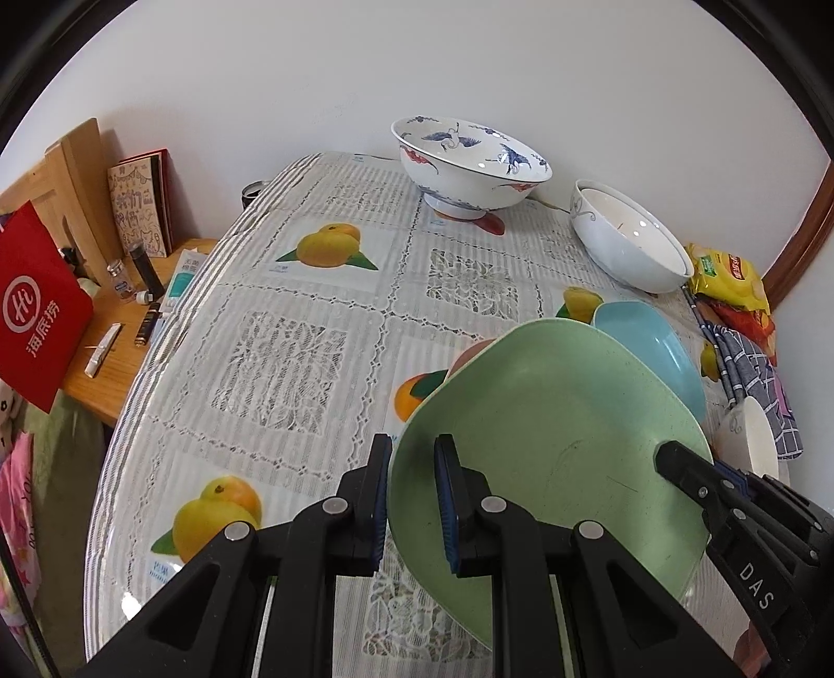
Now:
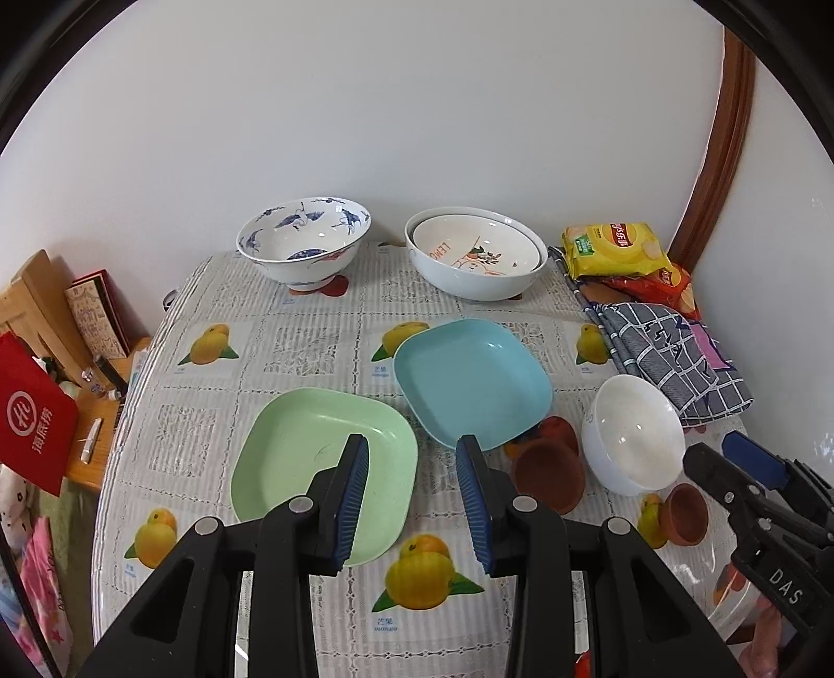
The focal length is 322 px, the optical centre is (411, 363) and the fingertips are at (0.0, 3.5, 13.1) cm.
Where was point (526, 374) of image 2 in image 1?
[684, 374]
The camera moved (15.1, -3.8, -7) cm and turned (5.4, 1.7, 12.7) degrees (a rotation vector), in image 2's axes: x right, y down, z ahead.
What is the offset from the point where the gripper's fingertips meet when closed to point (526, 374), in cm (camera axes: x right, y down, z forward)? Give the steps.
In image 1: (684, 374)
Lens distortion: too large to triangulate
Estimated depth ≈ 32.3 cm
Right of the camera ≈ 12.1 cm
Down from the camera ≈ 1.2 cm
From the fingertips = (right, down, depth) - fingertips = (12.1, 1.2, 32.3) - (0.0, 3.5, 13.1) = (12.1, -2.3, 19.2) cm
Between the fingers? no
